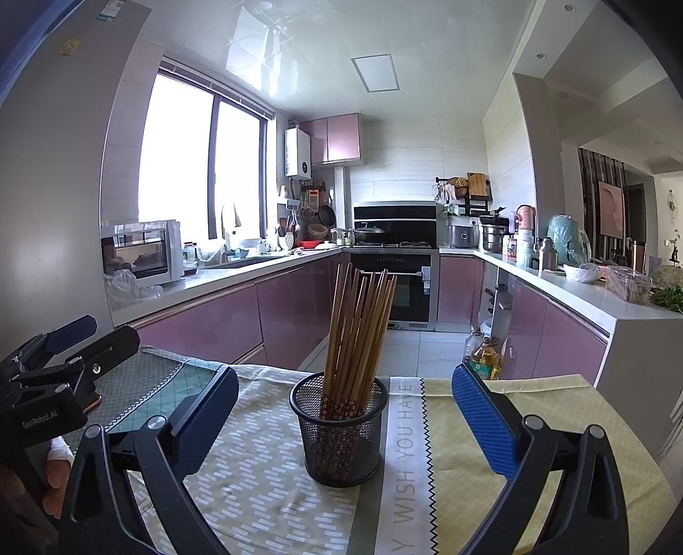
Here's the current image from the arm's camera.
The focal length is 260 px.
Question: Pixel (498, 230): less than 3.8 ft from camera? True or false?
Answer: False.

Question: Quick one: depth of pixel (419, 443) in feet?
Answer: Roughly 0.9 ft.

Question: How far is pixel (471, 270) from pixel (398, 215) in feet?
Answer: Roughly 3.1 ft.

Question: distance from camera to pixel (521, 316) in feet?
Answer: Roughly 3.3 ft.

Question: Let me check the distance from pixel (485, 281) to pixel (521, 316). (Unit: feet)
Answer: Roughly 3.0 ft.

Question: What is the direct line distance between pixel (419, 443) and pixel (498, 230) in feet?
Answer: Roughly 6.5 ft.

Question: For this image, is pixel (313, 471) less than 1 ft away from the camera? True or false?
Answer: True.

